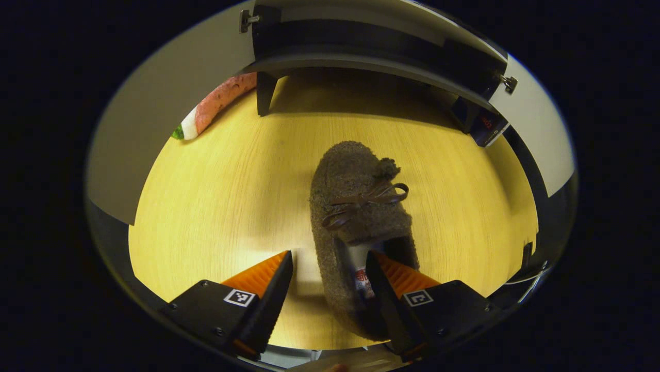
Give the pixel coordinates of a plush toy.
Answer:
(214, 106)

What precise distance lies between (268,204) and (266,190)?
0.018 m

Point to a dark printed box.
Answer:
(487,126)

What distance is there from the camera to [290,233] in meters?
0.157

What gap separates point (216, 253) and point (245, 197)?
82 mm

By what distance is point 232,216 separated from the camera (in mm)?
157

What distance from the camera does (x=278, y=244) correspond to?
0.151m

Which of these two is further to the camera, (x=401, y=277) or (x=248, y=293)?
(x=401, y=277)

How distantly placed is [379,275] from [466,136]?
0.365 meters

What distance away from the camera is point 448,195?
18.8 cm

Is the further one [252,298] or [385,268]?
[385,268]

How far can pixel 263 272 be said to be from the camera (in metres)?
0.099

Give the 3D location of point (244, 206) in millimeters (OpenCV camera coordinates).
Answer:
(-95, 22, 163)

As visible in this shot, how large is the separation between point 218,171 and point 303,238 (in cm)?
14.7

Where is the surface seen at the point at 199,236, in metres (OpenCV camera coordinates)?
(-0.154, 0.062, 0.141)

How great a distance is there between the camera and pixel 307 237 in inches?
6.16

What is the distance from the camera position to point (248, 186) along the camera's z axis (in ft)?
0.571

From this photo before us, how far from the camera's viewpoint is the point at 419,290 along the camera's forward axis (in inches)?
2.89

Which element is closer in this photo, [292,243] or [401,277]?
[401,277]
